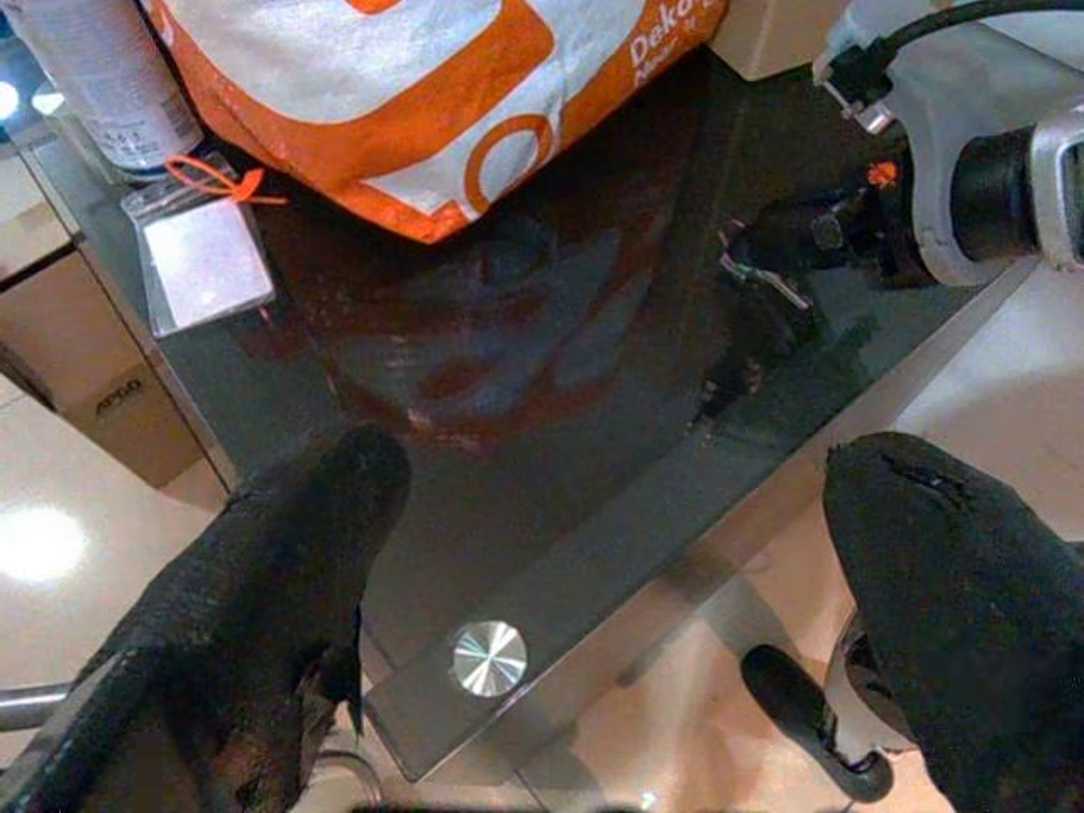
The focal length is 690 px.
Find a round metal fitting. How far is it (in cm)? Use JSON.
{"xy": [490, 659], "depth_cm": 27.0}
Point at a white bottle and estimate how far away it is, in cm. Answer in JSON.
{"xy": [102, 85], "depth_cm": 33.4}
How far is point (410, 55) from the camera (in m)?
0.276
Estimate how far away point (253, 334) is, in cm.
34.0
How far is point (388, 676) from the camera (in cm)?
26.8
